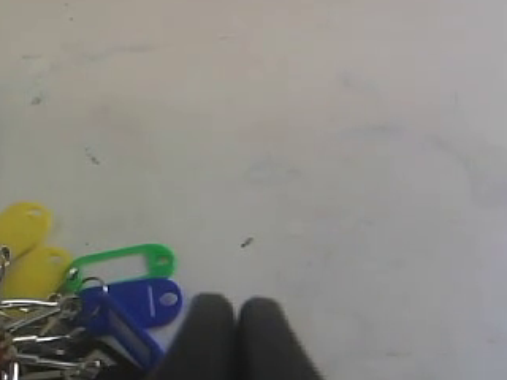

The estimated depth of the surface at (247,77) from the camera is 46.2 cm.
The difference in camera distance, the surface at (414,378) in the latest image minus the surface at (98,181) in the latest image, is -9.5 cm.
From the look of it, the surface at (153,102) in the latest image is 44.4 cm from the camera.
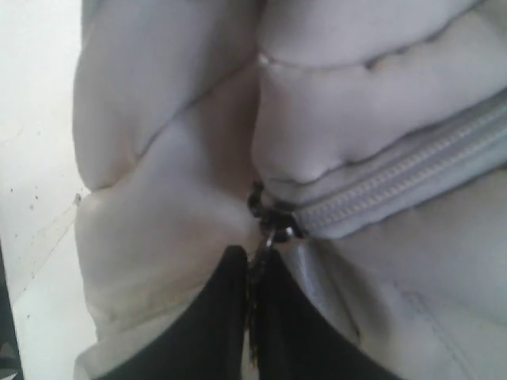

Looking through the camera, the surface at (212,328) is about 7.4 cm away.
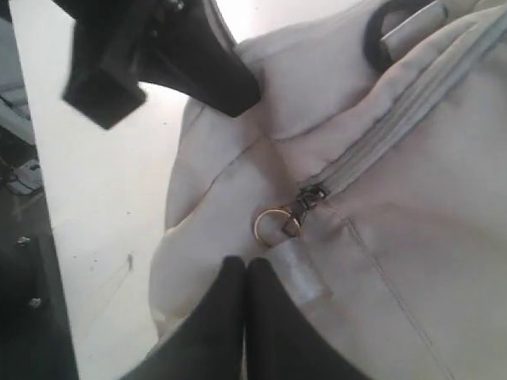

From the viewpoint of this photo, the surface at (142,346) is 33.7 cm away.
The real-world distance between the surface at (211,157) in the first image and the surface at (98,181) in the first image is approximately 5.8 cm.
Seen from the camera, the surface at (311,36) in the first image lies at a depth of 49.6 cm.
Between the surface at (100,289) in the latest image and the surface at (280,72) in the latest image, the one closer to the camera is the surface at (280,72) in the latest image.
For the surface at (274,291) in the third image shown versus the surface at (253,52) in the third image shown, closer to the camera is the surface at (274,291) in the third image shown.
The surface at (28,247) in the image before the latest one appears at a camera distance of 27.6 cm.
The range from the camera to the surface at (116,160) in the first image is 40.5 cm.
